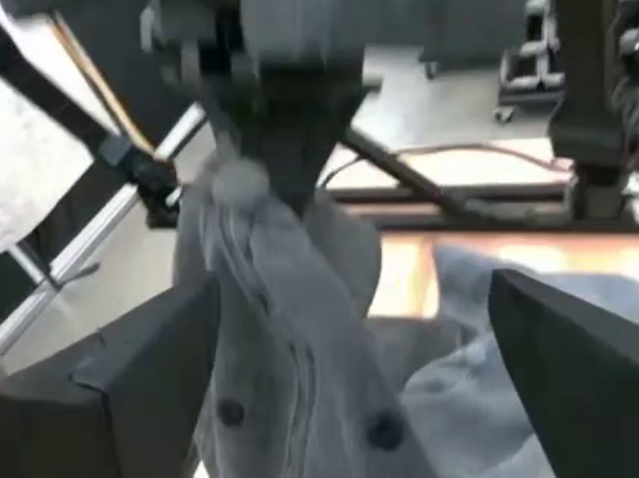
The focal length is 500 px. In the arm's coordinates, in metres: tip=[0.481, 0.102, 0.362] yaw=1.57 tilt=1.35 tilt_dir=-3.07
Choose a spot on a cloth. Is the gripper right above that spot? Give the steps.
Cloth: pixel (460, 399)
Spot straight below the gripper: (385, 384)
Gap right in the image ≈ 0.025 m
Gap up in the image ≈ 0.135 m, after correcting for the viewing angle (in raw pixels, the point is below the landing spot)
Image right, in the arm's axes = (cos(yaw), sin(yaw)) = (cos(1.57), sin(1.57)) = (0.001, 1.000)
Image up, in the arm's axes = (-sin(yaw), cos(yaw)) = (-1.000, 0.001)
Move = gap right × image right + gap up × image up = 0.025 × (0.001, 1.000) + 0.135 × (-1.000, 0.001) = (-0.135, 0.025) m
Goal = tip + move = (0.481, 0.102) + (-0.135, 0.025) = (0.346, 0.127) m
Length of the move = √((-0.135)² + 0.025²) = 0.137 m
Lined up (within 0.02 m)? 0.137 ≥ 0.02, so no
